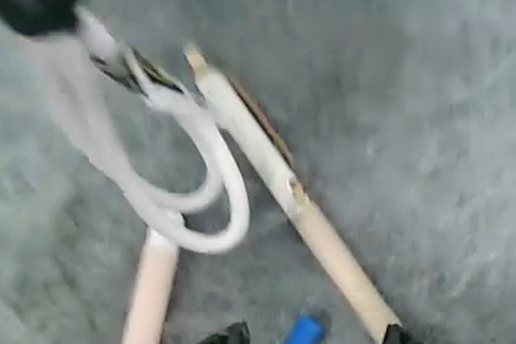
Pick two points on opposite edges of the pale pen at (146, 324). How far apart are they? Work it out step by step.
Physical span ≈ 1.3 cm
Edges: (126, 318), (162, 329)
Span in pixels = √((162 − 126)² + (329 − 318)²) = 38 px
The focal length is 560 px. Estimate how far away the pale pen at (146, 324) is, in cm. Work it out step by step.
Depth = focal length × physical span / span in pixels = 560 × 1.3 / 38 = 19.2 cm
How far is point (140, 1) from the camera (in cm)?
23.9
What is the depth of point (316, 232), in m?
0.20
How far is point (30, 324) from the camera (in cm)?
21.2
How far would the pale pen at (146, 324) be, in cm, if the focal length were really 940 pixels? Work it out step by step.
Depth = focal length × physical span / span in pixels = 940 × 1.3 / 38 = 32.2 cm
